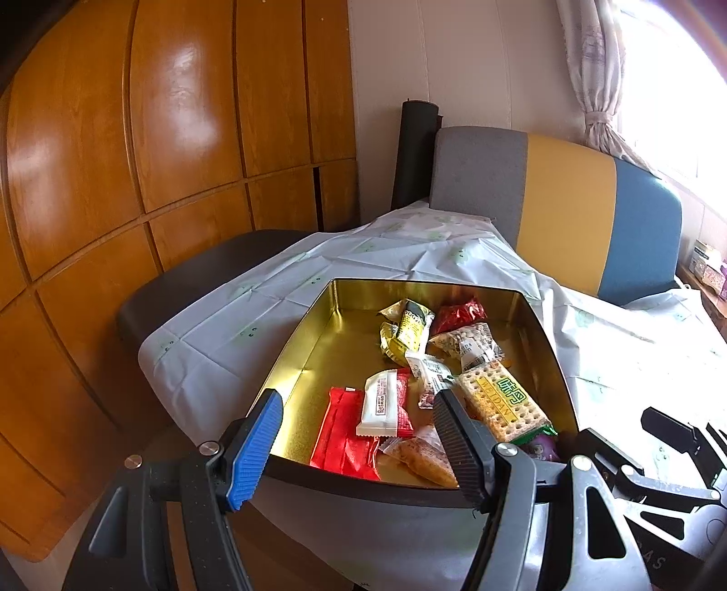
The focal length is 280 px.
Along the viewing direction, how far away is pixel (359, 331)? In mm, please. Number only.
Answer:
373
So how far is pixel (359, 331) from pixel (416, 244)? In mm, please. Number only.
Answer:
300
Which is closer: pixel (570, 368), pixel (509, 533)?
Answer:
pixel (509, 533)
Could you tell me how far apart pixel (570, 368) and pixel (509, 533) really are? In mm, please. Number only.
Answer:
339
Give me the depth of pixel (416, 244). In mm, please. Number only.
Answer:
582
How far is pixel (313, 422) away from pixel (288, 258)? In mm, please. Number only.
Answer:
421
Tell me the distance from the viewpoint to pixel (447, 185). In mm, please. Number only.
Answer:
960
